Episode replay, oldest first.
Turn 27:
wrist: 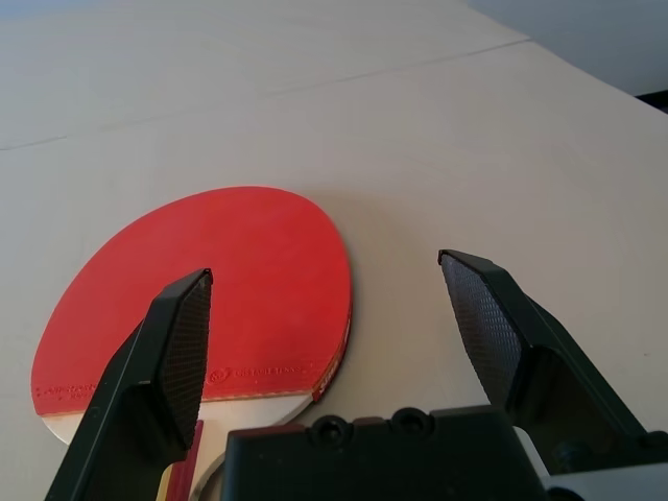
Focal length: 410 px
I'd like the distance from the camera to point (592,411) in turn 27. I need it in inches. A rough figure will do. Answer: 3
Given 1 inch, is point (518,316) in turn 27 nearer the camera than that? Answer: Nope
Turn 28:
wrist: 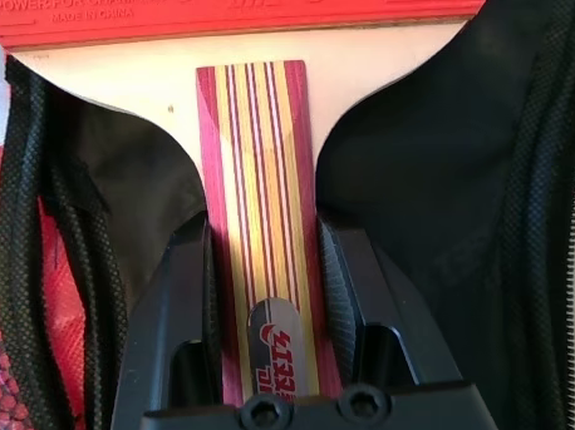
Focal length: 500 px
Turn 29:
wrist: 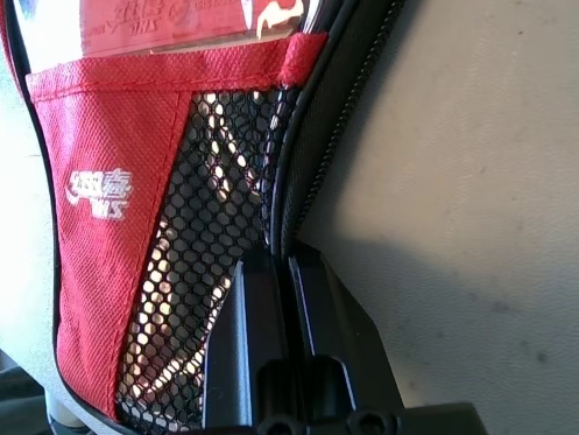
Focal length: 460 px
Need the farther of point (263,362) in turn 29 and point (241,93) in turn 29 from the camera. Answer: point (241,93) in turn 29
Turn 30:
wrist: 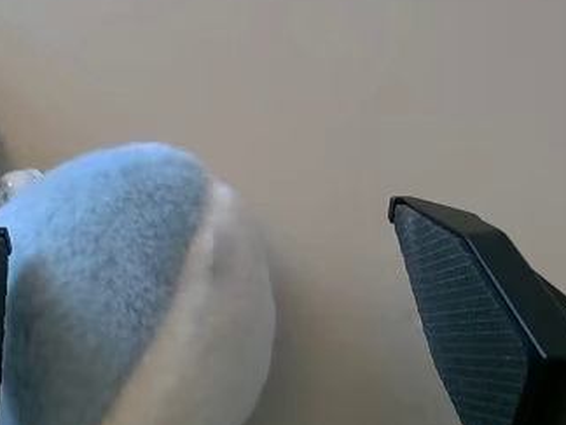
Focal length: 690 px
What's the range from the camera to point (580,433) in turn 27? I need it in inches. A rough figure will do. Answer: 3
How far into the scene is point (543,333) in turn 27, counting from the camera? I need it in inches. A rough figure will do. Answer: 3
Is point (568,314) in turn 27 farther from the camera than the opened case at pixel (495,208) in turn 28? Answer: Yep
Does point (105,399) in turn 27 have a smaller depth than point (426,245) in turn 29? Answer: Yep
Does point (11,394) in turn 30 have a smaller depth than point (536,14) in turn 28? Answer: Yep
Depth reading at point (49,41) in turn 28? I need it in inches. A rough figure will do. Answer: 4
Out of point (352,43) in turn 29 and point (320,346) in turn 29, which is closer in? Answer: point (320,346) in turn 29
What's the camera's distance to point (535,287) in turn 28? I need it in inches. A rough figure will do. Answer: 5
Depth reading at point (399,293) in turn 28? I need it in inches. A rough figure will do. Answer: 4
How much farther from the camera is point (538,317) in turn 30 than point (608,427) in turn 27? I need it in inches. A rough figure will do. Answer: 1
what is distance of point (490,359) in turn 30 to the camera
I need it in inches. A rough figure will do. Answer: 4
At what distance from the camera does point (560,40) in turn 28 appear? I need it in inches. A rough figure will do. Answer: 5
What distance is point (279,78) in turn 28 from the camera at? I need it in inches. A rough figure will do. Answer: 4
